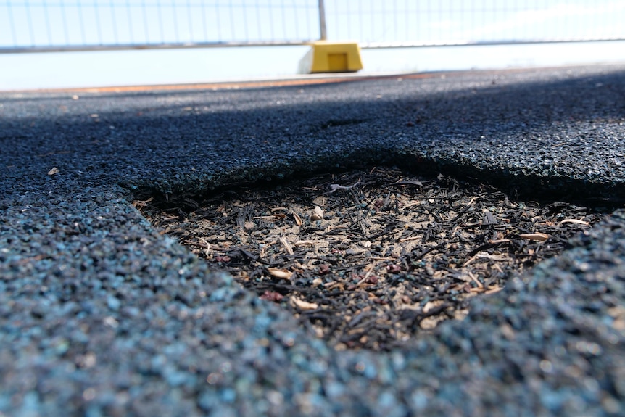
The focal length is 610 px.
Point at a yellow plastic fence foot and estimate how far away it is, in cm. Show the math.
Position in the image: (331, 58)
Edge pixels: (299, 61), (359, 55)
Apparent size = sqrt((359 - 299)^2 + (61 - 55)^2) = 60 px
Real size ≈ 30.0 cm
Depth = focal length * real size / apparent size = 610 * 30.0 / 60 = 305.0 cm
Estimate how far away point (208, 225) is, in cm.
104.1
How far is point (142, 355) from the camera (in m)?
0.738
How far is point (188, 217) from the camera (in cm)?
104.7
